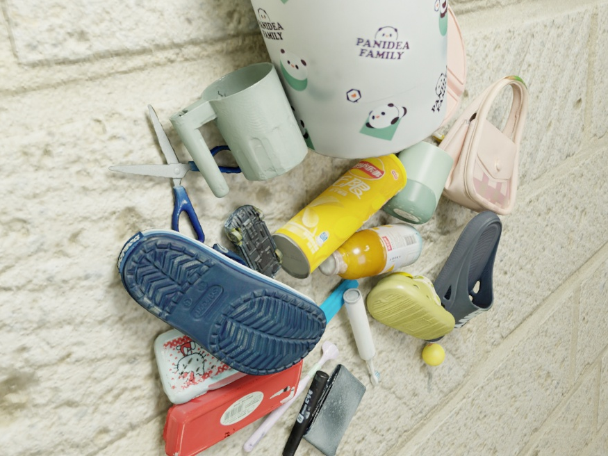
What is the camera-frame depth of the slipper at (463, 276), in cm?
108.1
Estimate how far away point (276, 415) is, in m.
0.866
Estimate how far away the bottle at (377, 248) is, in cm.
91.2
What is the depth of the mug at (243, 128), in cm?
68.1
